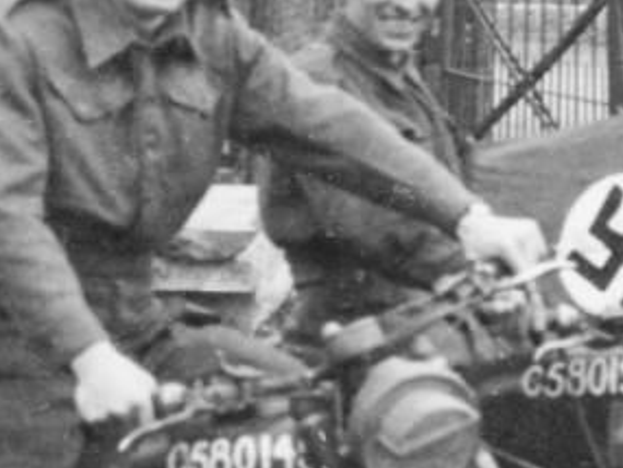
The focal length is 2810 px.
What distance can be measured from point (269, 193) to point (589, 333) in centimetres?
119

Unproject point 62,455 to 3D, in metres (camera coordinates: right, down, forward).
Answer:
(-0.43, 0.38, 4.86)

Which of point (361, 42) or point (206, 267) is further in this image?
point (206, 267)

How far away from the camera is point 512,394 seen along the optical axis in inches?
224

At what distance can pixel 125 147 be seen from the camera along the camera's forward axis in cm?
499

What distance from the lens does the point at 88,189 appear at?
16.2 ft

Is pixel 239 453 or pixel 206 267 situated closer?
pixel 239 453

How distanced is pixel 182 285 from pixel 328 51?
7.02 feet

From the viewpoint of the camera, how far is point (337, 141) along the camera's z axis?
16.7 ft

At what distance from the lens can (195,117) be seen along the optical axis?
506 cm

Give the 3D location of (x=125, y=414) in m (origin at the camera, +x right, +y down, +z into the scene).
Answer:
(-0.28, 0.28, 4.33)

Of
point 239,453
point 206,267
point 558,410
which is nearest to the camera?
point 239,453

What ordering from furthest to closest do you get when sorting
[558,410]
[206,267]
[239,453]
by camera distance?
[206,267] → [558,410] → [239,453]

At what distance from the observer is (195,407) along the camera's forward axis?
4.38m

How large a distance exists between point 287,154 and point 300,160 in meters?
0.03

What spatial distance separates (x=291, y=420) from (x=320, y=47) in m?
1.77

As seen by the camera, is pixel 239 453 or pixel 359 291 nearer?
pixel 239 453

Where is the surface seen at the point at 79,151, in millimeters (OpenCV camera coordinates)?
(-401, -142, 4929)

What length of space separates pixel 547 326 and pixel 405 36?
145cm

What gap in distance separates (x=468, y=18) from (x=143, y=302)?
7.46 meters

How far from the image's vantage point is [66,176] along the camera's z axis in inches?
194

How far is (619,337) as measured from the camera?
4.89m

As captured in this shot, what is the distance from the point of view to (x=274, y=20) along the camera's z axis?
42.5 feet
